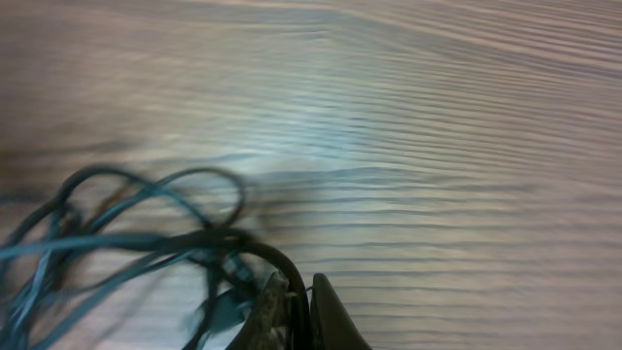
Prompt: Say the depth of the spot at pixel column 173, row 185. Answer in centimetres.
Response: 19.5 centimetres

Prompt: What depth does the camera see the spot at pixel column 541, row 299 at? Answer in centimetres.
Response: 20.6 centimetres

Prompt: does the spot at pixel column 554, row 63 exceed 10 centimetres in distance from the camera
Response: Yes

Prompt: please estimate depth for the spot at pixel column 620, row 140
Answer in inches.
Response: 8.6 inches

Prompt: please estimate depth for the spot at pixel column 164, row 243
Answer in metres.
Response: 0.192 metres

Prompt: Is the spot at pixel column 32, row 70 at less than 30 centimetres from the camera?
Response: Yes

